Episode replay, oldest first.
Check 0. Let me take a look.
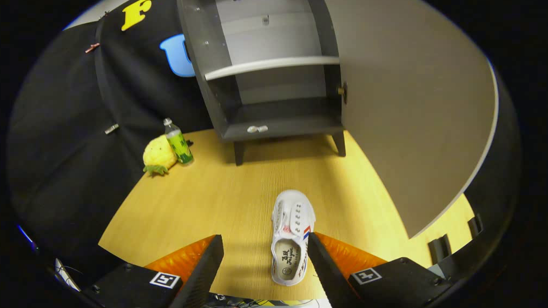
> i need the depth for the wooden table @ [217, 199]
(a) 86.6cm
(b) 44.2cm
b
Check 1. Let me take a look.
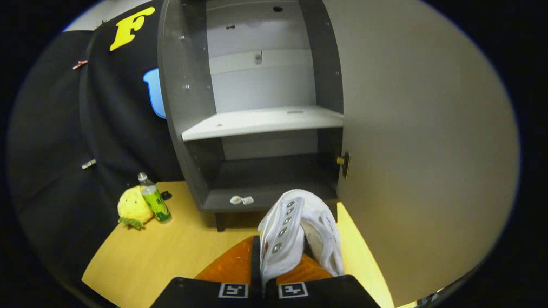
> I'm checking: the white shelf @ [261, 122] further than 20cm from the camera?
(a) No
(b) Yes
b
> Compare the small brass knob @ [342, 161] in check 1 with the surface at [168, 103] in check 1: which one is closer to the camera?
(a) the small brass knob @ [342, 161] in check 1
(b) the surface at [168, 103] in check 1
b
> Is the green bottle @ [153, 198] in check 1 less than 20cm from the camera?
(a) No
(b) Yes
a
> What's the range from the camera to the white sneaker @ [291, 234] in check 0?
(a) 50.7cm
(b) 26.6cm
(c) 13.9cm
b
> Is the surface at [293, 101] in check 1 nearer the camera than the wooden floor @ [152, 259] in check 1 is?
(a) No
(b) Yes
a
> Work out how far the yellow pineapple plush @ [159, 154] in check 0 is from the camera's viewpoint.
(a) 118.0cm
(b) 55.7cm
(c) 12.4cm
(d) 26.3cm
b
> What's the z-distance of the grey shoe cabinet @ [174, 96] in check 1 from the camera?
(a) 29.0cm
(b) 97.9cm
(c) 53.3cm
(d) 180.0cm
a
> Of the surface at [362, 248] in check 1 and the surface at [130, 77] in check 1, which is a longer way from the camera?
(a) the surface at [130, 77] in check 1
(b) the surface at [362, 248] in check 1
a
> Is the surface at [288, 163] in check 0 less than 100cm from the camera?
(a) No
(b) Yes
b
